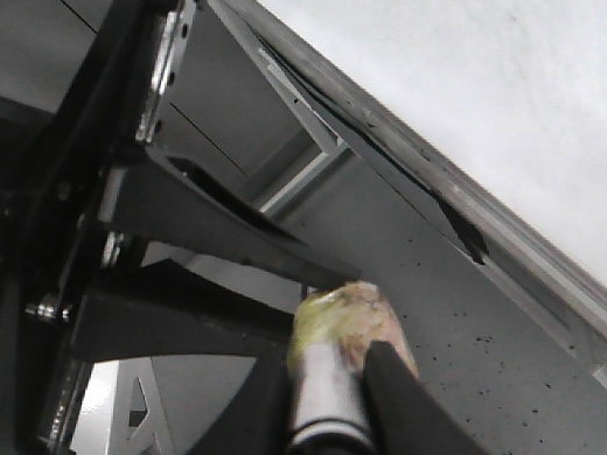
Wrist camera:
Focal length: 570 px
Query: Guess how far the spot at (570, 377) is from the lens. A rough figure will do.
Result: 40 inches
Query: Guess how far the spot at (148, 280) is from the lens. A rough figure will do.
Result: 7 inches
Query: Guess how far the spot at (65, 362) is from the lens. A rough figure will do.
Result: 7 inches
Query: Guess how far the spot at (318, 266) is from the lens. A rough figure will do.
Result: 6 inches
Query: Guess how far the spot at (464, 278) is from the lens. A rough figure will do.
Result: 47 inches
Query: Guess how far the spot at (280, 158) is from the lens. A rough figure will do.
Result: 56 inches
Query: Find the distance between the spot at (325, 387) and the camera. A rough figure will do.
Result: 4 inches
